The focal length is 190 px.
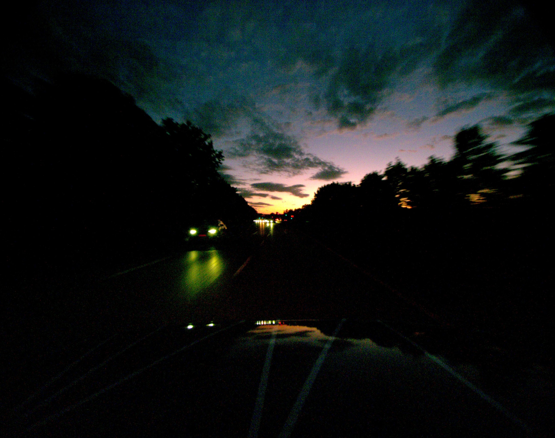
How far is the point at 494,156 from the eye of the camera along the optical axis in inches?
738

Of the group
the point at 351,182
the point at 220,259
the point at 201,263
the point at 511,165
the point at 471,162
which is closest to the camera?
the point at 201,263

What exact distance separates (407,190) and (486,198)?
38.4 ft

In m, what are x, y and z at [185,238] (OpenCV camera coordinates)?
(-8.86, 1.64, 18.63)

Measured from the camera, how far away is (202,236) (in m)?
12.8

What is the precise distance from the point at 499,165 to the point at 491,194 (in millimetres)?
4266

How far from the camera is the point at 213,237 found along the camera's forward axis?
13124 millimetres

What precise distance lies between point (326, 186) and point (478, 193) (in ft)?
145

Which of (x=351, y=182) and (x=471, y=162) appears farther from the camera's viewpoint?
(x=351, y=182)

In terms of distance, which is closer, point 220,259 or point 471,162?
point 220,259

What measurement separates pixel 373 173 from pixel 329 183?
28.2 metres

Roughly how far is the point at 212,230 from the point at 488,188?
26.6 meters

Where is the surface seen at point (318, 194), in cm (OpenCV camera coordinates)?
(1315, -869, 6464)

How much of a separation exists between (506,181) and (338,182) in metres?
45.4

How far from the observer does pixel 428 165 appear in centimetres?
2491

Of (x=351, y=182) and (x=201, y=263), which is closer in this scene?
(x=201, y=263)

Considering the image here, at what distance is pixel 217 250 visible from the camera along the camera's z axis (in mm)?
10556

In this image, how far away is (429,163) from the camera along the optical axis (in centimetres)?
2439

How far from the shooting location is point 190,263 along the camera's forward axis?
25.1ft

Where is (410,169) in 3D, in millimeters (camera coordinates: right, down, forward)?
(20436, -7975, 30223)

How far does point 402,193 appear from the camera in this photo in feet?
95.8

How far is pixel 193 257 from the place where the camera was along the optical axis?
29.1 ft

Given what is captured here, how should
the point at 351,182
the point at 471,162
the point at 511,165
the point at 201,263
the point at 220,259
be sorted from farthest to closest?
the point at 351,182 > the point at 471,162 > the point at 511,165 > the point at 220,259 > the point at 201,263
